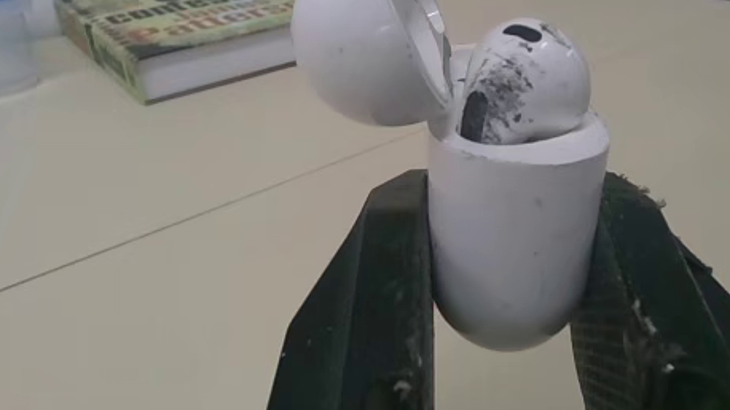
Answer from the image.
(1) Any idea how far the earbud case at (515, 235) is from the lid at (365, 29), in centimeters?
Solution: 2.7 cm
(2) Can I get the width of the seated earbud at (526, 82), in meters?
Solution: 0.014 m
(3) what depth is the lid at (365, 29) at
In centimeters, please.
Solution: 6.4 cm
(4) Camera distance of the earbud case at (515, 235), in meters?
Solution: 0.068 m
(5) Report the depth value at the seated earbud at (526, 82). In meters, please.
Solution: 0.067 m
